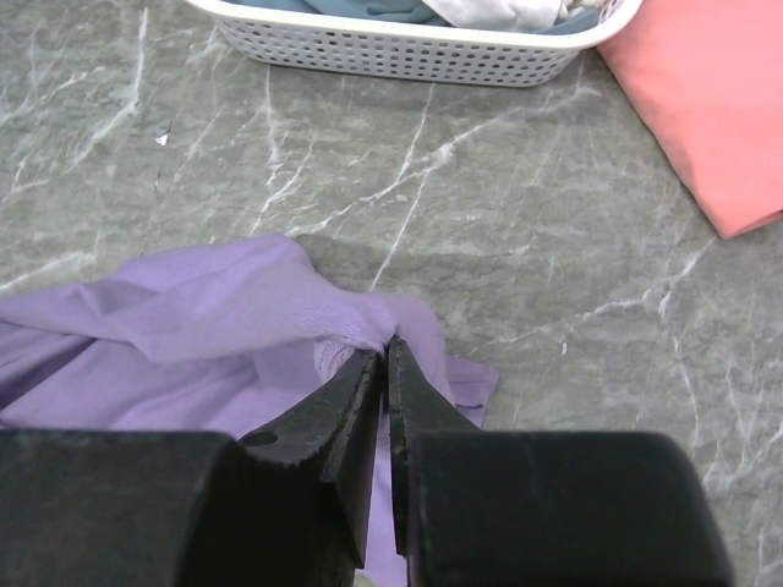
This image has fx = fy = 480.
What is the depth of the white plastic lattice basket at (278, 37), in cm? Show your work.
Actual size ≈ 28.0 cm
Opposite edges: (230, 43), (598, 43)
Size in the image = 598 - 230 = 368 px
Depth = focal length * actual size / size in the image = 480 * 28.0 / 368 = 36.5 cm
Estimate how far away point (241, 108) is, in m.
0.40
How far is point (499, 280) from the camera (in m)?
0.38
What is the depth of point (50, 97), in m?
0.40
